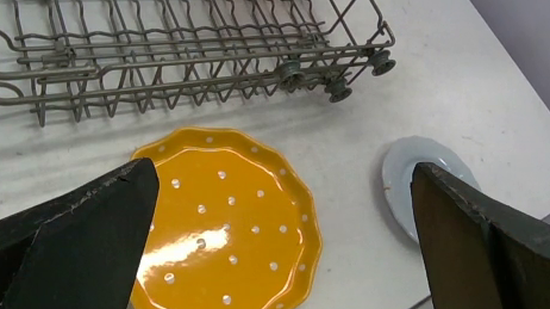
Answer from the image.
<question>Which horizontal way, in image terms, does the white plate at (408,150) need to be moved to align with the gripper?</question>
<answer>left</answer>
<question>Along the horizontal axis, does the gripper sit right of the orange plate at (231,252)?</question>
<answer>yes</answer>
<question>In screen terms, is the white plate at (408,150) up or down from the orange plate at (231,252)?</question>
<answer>up</answer>
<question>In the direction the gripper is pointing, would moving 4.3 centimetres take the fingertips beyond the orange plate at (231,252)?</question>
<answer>no</answer>
